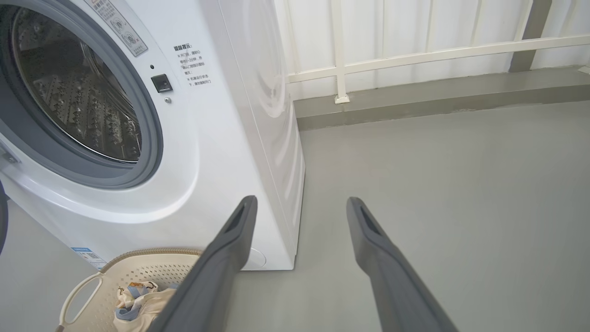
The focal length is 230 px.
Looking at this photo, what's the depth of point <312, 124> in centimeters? 107.5
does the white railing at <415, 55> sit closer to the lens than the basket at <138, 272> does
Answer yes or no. No
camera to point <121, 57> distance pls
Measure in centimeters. 28.3
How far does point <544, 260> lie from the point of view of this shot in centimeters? 44.1
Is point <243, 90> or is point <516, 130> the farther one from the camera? point <516, 130>
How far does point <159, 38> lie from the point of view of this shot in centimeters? 25.2
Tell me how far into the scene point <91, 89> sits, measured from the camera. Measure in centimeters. 54.1
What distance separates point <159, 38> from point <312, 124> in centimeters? 85.7
